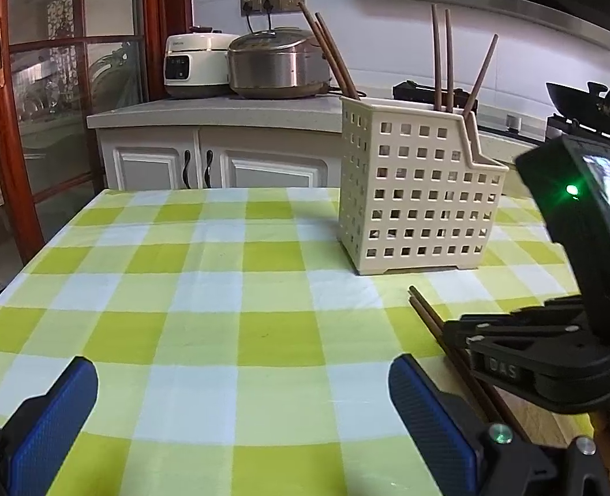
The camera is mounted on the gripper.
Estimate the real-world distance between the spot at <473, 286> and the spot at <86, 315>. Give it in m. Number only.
0.341

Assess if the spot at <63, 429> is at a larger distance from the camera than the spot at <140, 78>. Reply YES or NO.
NO

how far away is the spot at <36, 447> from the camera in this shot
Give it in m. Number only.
0.057

